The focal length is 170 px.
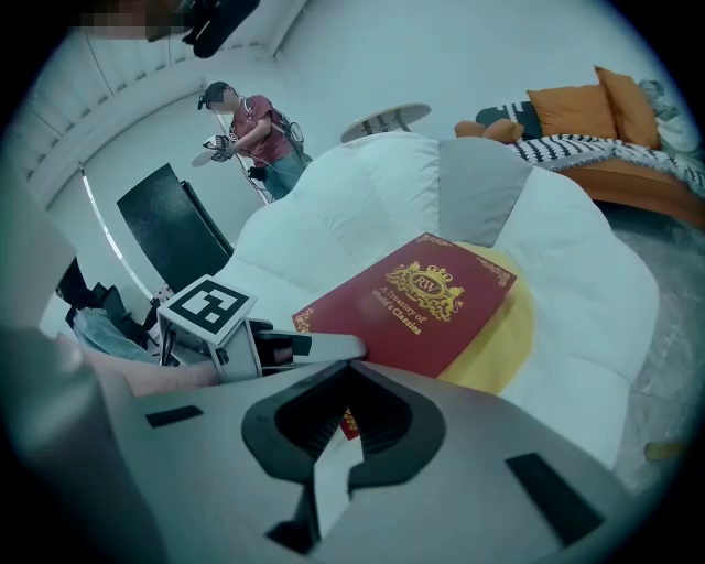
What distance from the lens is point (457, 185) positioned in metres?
0.343

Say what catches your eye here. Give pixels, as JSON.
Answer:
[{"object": "orange sofa", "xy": [617, 133]}, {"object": "dark panel", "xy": [166, 226]}, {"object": "book", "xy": [419, 299]}, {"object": "person", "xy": [259, 127]}]

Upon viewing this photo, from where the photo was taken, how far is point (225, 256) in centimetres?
105.2

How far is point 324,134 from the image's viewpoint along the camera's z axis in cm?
173.4

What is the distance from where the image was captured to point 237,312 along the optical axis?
0.375 ft

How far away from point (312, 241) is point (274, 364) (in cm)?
32.1

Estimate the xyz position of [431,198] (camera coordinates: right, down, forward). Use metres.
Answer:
(0.216, -0.213, 0.387)

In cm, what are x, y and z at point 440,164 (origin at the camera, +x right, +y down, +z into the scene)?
(24.9, -31.6, 36.9)

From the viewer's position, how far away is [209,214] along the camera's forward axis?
4.826 ft

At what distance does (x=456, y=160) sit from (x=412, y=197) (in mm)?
166

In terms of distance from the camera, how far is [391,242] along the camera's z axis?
0.432m

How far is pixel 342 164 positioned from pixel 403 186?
193 millimetres

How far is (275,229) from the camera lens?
389 millimetres

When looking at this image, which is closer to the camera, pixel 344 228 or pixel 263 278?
pixel 263 278

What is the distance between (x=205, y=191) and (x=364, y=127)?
71.14 inches

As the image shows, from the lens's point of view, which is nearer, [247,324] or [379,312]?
[247,324]

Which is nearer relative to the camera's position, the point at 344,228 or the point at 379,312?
the point at 379,312

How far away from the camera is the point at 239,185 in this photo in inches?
62.41
